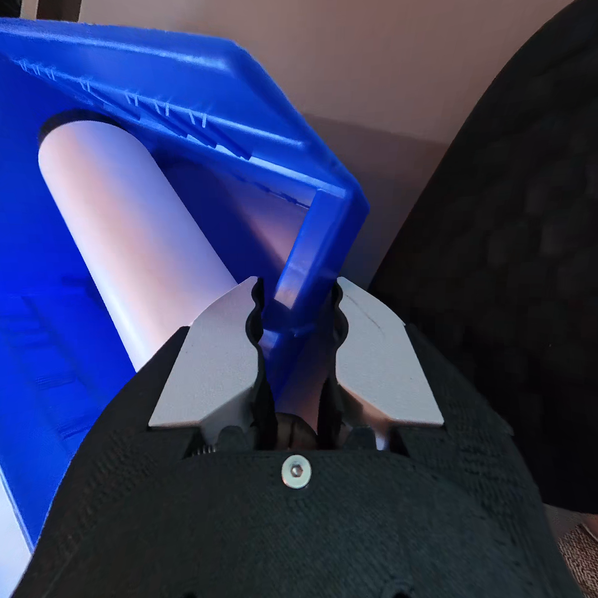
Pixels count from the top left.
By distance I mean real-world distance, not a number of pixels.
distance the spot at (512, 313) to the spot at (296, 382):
12.0 cm
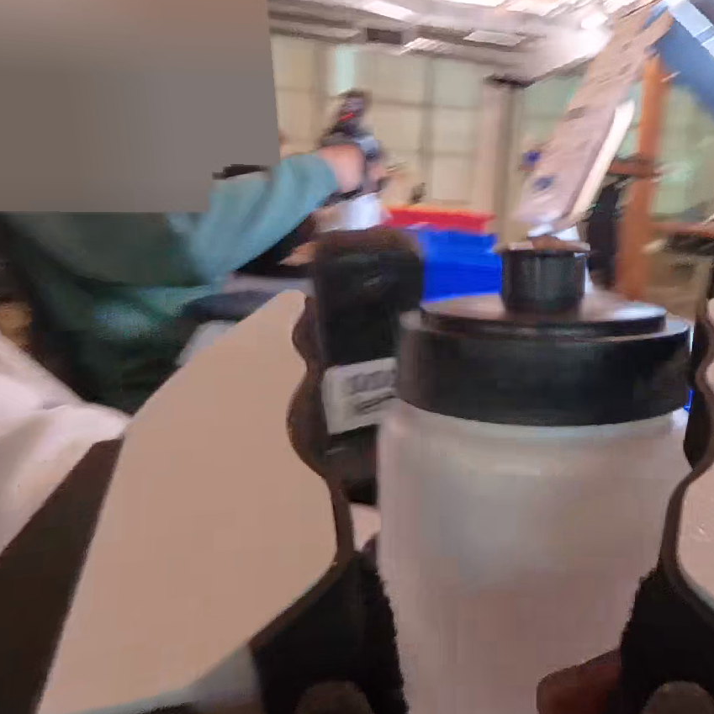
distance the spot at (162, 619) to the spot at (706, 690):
5.5 cm
